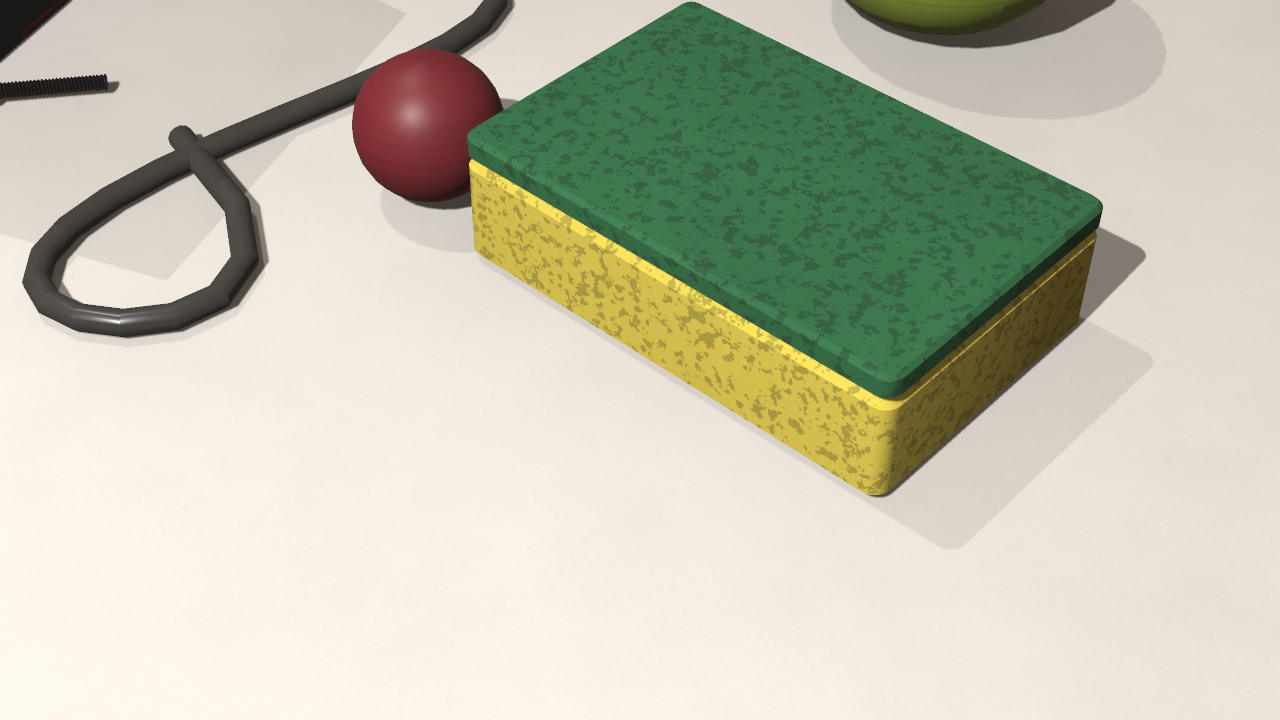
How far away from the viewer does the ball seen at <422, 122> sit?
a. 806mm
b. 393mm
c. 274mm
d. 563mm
b.
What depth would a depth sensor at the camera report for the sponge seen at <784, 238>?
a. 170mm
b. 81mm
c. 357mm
c.
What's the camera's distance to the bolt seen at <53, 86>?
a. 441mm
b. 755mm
a.
